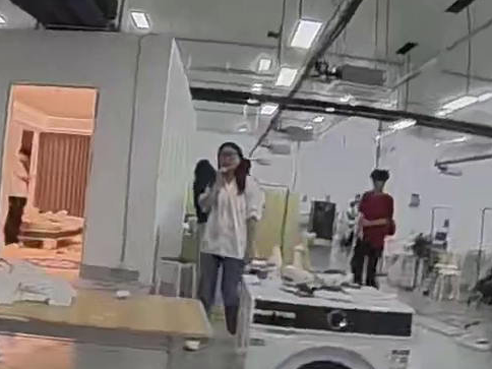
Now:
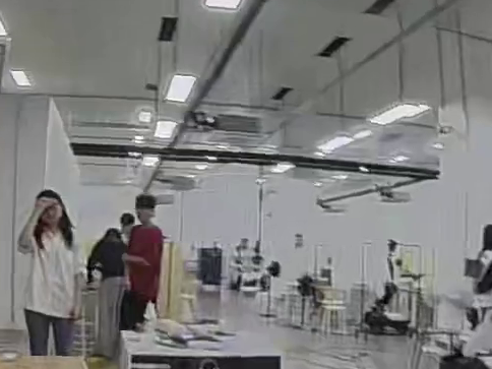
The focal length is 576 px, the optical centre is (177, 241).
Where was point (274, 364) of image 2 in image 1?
[405, 321]
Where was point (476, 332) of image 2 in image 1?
out of view
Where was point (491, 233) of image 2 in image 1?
out of view
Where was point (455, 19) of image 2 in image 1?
out of view
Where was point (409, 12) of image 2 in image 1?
out of view
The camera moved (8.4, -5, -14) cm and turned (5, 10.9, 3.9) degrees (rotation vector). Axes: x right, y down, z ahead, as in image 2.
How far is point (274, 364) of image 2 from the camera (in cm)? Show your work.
Same point in image 1: (405, 321)
Lens distortion: too large to triangulate
Estimated depth ≈ 215.8 cm
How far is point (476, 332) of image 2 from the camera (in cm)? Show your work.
Same point in image 1: out of view, so can't triangulate
Estimated depth ≈ 475.4 cm
